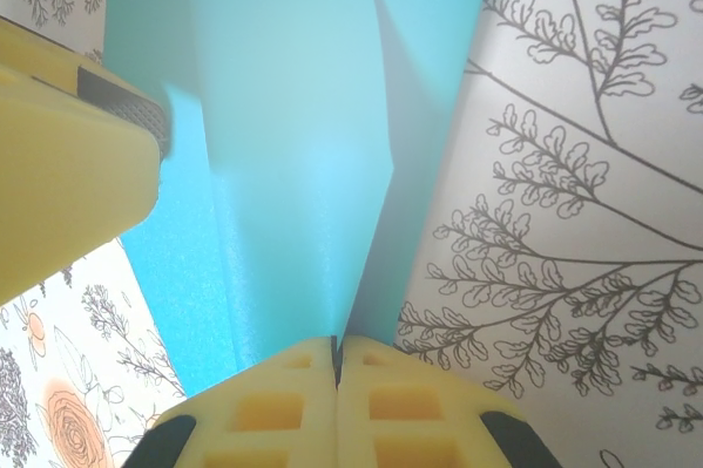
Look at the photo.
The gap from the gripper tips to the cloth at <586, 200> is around 56 mm.
